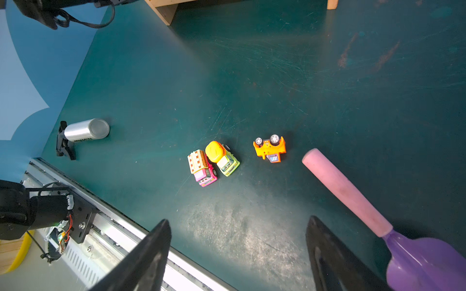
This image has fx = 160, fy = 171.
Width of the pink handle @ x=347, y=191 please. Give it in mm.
22 millimetres.

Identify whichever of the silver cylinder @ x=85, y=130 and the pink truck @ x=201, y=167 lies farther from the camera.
The silver cylinder.

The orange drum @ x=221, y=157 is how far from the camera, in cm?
24.5 centimetres.

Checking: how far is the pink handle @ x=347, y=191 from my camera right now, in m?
0.181 metres.

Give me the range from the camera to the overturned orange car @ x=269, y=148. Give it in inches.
8.9 inches.

